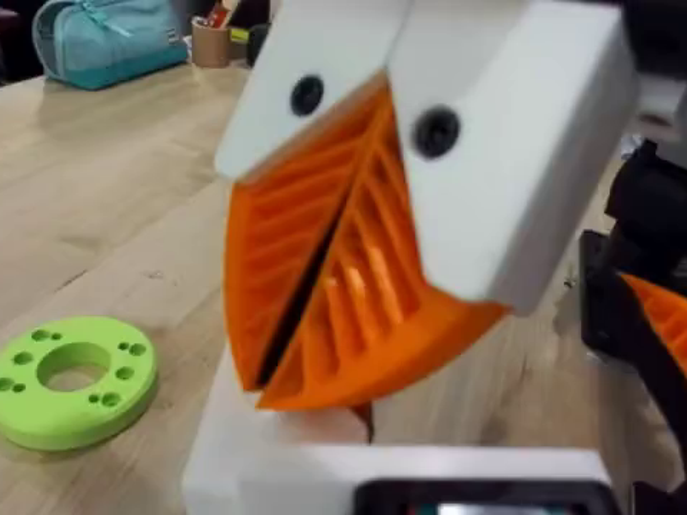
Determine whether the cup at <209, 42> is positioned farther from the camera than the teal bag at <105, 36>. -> Yep.
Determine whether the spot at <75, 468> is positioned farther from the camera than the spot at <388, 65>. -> Yep.
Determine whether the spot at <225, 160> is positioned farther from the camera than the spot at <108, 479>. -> Nope.
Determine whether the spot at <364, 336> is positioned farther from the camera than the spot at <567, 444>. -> Nope.
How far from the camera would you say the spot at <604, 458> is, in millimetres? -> Around 334 mm.
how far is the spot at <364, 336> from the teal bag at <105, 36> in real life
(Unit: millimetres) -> Around 705 mm.
